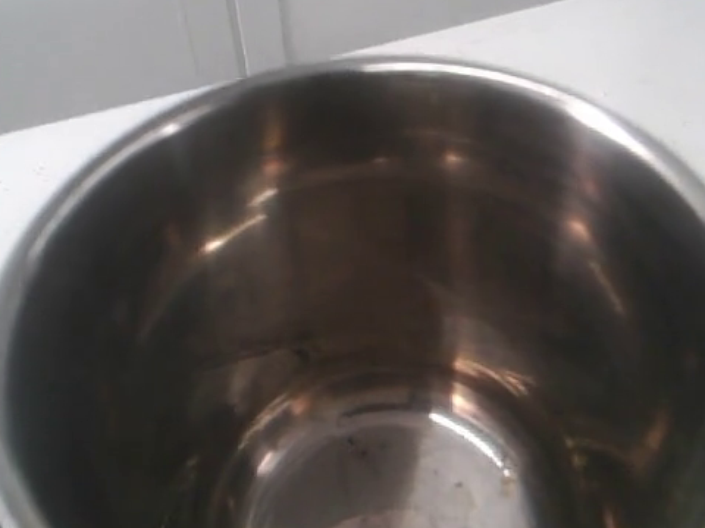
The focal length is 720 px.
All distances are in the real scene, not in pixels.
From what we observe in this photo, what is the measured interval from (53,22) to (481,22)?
450 millimetres

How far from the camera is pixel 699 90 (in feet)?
1.563

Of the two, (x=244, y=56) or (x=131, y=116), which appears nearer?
(x=131, y=116)

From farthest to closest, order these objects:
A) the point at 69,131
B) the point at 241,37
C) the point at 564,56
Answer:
the point at 241,37, the point at 564,56, the point at 69,131

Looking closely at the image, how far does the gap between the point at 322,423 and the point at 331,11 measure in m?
0.864

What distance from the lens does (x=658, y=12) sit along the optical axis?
1.868ft

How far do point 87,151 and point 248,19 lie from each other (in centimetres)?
48.2

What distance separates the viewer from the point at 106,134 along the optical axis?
473 millimetres

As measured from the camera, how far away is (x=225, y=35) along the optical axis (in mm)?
866

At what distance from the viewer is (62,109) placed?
32.16 inches

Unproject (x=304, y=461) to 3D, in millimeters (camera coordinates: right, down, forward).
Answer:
(-9, 37, 137)

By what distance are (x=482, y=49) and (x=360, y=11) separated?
448 millimetres

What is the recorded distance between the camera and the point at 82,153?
0.459 m

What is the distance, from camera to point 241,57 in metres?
0.898

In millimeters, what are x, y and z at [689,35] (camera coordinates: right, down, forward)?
(253, -171, 537)

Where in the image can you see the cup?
(378, 379)

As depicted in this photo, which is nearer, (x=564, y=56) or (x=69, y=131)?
(x=69, y=131)

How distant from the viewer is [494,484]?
0.431 ft
